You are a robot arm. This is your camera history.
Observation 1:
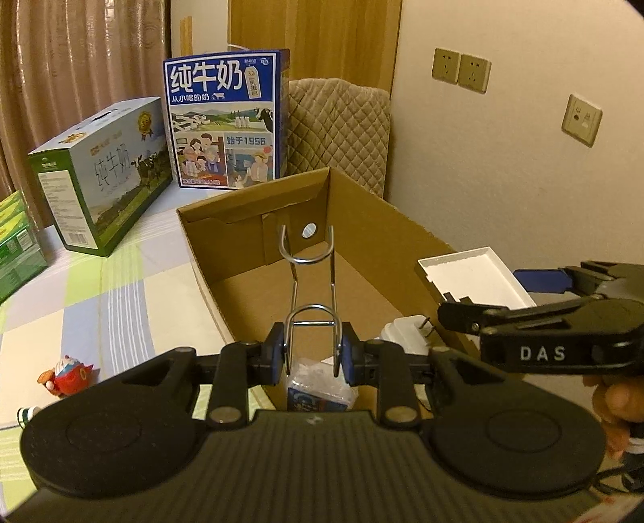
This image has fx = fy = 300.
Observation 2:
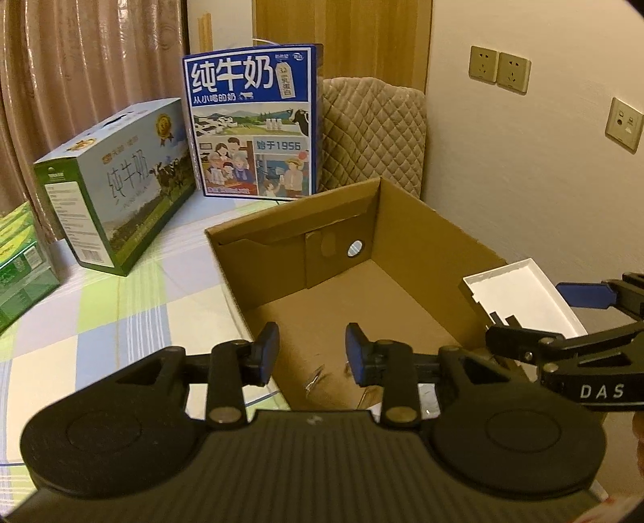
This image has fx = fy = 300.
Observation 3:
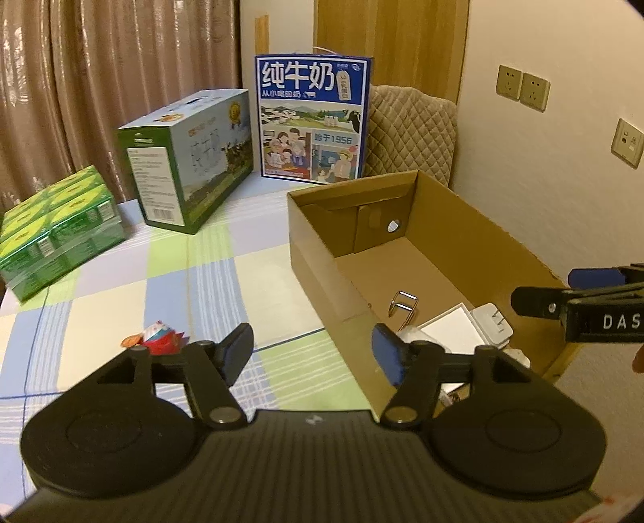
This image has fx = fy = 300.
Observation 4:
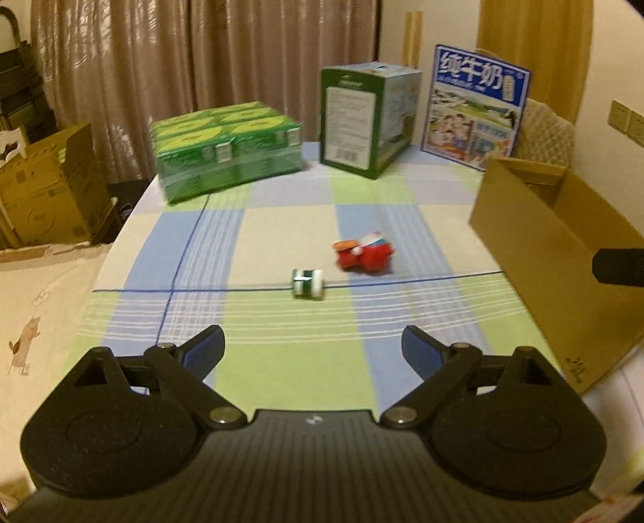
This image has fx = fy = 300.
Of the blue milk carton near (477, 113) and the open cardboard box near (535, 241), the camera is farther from the blue milk carton.
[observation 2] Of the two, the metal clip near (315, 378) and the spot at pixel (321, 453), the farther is the metal clip near (315, 378).
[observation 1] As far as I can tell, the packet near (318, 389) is 8.1 in from the camera.
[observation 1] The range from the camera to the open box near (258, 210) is 14.3 in.
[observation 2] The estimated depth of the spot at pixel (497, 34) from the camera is 18.3 in.
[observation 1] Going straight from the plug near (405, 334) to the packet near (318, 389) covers 5.2 in.
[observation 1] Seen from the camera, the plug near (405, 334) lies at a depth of 11.8 in.
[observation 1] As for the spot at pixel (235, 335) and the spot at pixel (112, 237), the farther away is the spot at pixel (112, 237).
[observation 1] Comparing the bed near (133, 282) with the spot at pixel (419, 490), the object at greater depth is the bed near (133, 282).
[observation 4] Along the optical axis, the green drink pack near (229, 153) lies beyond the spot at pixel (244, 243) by 2.5 in.
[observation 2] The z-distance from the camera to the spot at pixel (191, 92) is 16.6 in.
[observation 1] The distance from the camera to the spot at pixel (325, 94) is 25.3 in.
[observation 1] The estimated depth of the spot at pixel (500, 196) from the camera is 25.4 in.
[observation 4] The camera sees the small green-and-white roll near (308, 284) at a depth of 12.9 in.
